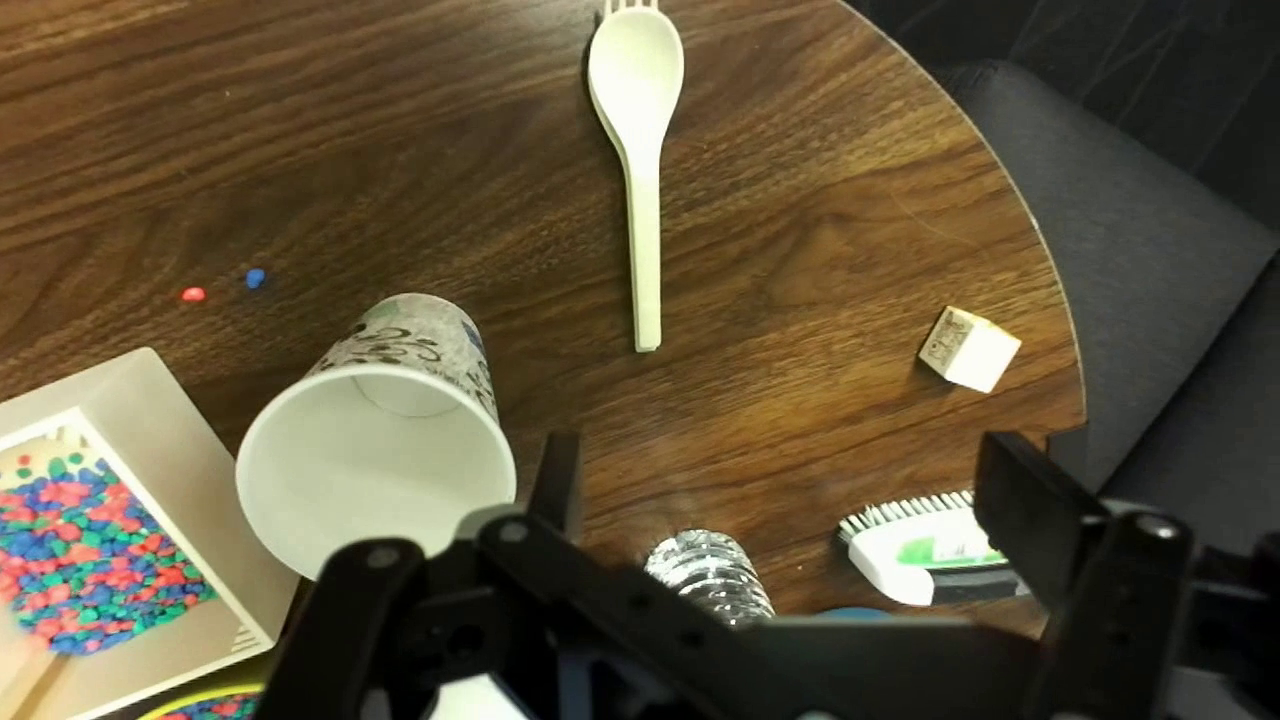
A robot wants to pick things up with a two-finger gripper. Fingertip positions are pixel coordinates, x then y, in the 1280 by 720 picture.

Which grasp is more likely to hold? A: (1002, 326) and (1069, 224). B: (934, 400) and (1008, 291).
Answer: B

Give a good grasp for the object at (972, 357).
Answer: [[931, 390], [987, 292]]

